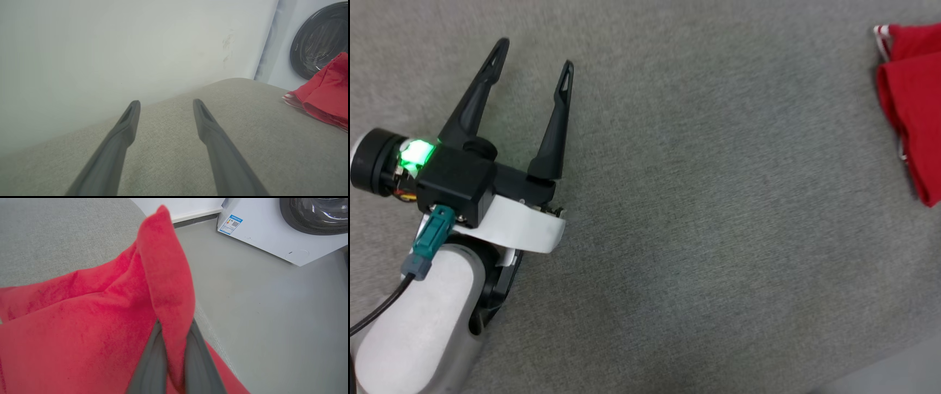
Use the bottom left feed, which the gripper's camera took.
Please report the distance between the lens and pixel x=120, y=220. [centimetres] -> 23.3
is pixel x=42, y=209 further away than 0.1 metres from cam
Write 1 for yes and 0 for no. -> 1
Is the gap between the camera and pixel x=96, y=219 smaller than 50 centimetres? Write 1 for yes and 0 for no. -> 1
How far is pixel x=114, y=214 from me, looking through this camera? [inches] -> 9.2
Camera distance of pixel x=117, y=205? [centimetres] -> 24.9
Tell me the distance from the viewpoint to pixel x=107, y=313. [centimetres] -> 13.7
